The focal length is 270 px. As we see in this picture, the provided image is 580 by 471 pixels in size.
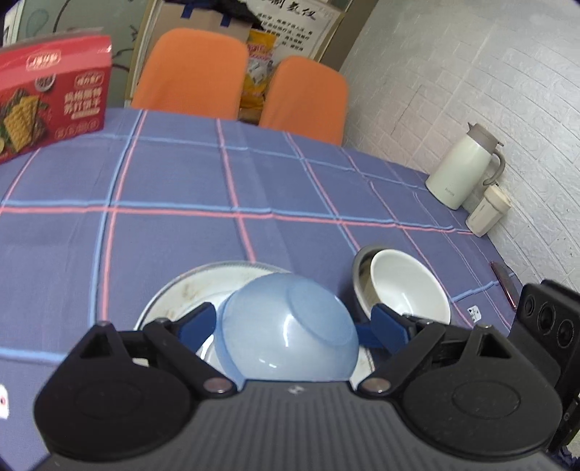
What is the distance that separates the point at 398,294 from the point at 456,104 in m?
0.807

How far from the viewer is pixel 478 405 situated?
0.043 meters

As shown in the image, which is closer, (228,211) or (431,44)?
(228,211)

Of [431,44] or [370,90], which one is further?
[370,90]

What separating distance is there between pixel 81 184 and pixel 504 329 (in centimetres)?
70.3

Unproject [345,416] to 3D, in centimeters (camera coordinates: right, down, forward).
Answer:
(1.0, 3.6, 4.7)

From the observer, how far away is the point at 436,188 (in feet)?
2.274

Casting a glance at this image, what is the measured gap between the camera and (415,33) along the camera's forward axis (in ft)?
2.715

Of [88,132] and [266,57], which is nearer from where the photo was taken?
[88,132]

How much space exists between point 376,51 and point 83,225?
1375mm

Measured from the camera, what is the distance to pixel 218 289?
0.199 m

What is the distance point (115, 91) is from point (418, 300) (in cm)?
155.6

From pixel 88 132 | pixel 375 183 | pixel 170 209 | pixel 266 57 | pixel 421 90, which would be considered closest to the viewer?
pixel 170 209

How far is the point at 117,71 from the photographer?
3.033 ft

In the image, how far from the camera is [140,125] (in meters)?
0.364

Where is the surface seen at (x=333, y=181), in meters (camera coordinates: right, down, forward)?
(0.062, -0.108, 0.479)

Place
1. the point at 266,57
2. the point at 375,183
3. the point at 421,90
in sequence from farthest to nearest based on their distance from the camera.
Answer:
the point at 266,57, the point at 421,90, the point at 375,183

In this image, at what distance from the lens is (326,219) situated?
0.384 metres

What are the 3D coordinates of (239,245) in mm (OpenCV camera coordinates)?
(-63, 5, 280)

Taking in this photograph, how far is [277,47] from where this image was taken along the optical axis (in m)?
1.122

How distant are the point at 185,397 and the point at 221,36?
3.210 ft

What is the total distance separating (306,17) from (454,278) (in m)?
1.361

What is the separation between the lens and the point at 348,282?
0.309m
